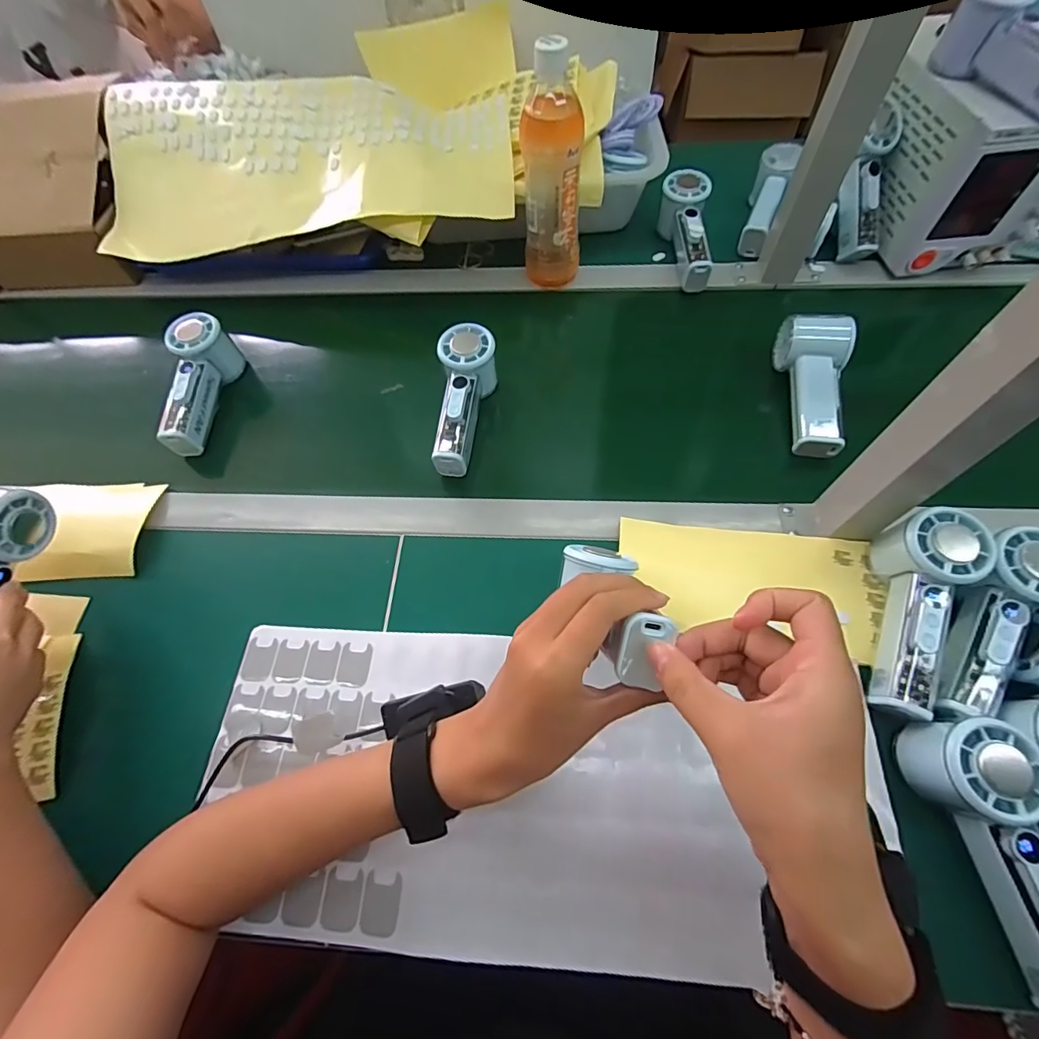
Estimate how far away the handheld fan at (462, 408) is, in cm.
49.2
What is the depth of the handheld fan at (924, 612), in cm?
36.3
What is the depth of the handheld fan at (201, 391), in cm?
51.4
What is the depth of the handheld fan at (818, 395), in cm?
47.7
